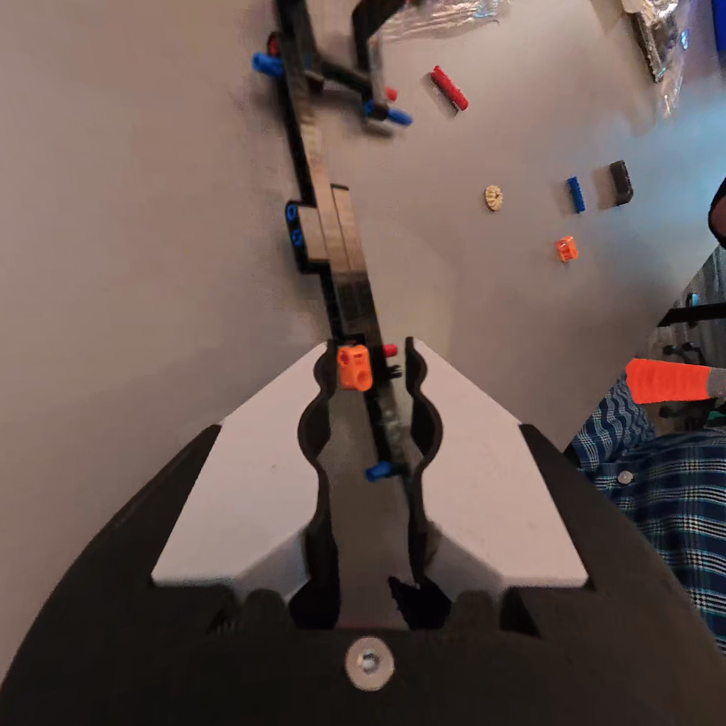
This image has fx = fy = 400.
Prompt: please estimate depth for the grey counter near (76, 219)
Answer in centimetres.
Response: Approximately 11.1 cm.

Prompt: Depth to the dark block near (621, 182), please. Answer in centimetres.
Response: Approximately 32.2 cm.

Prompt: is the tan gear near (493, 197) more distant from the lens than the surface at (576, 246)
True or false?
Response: False.

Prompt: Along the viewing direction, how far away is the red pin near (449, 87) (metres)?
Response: Approximately 0.199 m.

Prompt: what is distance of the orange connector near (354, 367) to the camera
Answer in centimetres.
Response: Approximately 14.4 cm.

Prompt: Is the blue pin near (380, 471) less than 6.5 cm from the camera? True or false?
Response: False.

